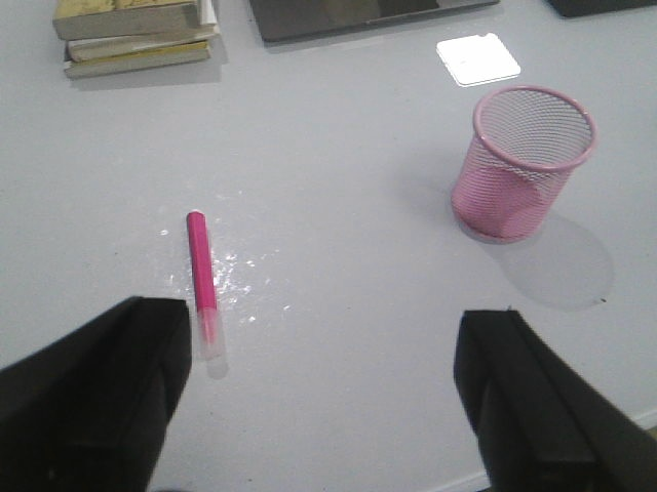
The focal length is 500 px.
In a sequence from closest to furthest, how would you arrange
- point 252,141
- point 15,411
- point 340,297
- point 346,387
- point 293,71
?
point 15,411
point 346,387
point 340,297
point 252,141
point 293,71

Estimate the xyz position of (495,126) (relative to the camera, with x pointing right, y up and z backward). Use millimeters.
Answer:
(133, 78, -406)

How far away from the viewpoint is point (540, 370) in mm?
85

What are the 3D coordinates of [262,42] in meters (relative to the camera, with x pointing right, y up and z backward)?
(-0.078, 0.210, -0.586)

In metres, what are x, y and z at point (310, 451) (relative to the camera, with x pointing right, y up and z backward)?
(-0.012, -0.151, -0.334)

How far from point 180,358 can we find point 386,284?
1.038 feet

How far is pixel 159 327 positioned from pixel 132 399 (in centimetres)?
2.0

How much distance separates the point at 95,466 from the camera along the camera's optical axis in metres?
0.07

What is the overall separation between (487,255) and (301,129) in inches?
8.58

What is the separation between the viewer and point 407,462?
1.085 ft

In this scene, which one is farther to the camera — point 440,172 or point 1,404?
point 440,172

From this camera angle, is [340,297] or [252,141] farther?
[252,141]

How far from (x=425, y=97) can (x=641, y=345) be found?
0.993 feet

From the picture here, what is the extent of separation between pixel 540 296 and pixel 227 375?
24.8cm

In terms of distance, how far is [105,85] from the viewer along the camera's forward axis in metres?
0.54

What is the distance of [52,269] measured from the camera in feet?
1.35

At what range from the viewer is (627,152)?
1.606ft

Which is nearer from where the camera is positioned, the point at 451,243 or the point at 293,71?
the point at 451,243

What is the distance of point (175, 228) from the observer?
1.429ft

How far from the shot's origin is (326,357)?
371 millimetres

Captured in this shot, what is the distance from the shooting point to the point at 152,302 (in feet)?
0.34

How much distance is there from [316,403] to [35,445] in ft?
0.99

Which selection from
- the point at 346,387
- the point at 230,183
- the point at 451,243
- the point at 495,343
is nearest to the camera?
the point at 495,343
